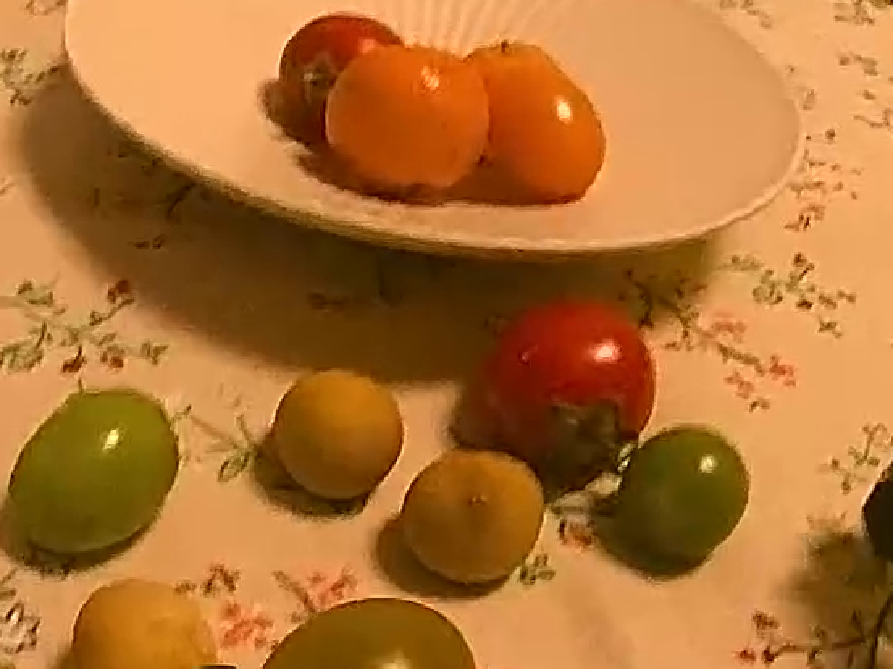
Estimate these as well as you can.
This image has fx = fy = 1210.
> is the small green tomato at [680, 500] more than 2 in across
No.
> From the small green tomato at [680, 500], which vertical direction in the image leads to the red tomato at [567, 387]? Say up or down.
up
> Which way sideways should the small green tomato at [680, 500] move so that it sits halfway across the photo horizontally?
left
